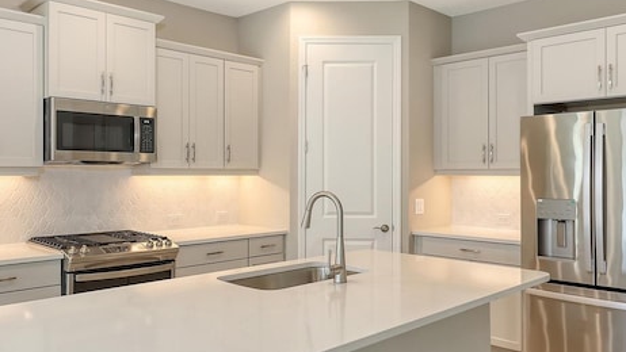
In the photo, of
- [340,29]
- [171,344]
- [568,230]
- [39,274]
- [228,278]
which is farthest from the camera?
[340,29]

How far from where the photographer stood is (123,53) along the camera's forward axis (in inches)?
140

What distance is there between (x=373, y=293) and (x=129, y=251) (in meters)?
1.80

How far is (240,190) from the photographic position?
4770mm

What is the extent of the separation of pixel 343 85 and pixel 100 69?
187 centimetres

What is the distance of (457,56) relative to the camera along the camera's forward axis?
14.6 feet

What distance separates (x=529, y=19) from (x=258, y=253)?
280 cm

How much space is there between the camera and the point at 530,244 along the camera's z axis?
3.68 meters

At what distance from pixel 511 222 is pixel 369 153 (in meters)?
1.28

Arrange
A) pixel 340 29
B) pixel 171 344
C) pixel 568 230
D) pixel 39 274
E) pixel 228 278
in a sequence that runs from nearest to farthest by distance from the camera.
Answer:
pixel 171 344 < pixel 228 278 < pixel 39 274 < pixel 568 230 < pixel 340 29

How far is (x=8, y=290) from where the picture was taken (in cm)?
282

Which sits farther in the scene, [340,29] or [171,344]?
[340,29]

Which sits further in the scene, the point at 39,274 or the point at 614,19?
the point at 614,19

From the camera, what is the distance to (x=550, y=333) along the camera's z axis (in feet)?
11.8

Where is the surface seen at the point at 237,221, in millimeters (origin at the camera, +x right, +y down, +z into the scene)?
(-664, 400, 4763)

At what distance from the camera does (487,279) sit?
93.8 inches

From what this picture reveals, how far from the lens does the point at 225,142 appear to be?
4301 mm

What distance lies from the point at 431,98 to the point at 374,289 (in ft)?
9.16

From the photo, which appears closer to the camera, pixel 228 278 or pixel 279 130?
pixel 228 278

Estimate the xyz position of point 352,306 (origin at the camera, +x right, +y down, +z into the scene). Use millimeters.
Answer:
(135, 448, 1886)

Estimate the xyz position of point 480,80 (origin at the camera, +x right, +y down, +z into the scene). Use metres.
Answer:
(1.30, -0.75, 4.38)

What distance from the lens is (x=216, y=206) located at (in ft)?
15.1

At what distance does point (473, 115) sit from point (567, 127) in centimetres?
98
